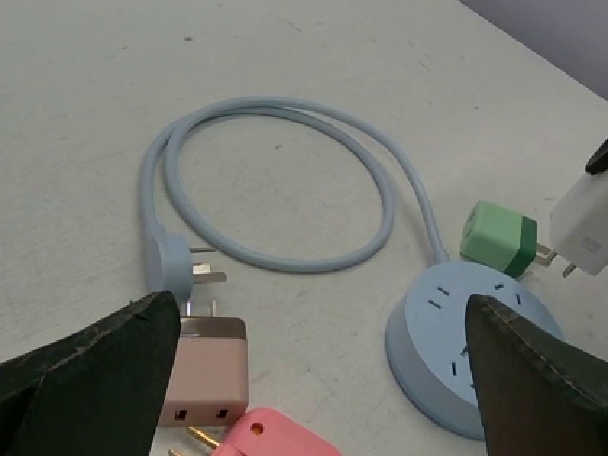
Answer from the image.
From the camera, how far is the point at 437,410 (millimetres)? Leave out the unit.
288

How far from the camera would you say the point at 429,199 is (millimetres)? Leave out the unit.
421

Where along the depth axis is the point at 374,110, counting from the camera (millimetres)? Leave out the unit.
485

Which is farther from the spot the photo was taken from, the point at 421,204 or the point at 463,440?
point at 421,204

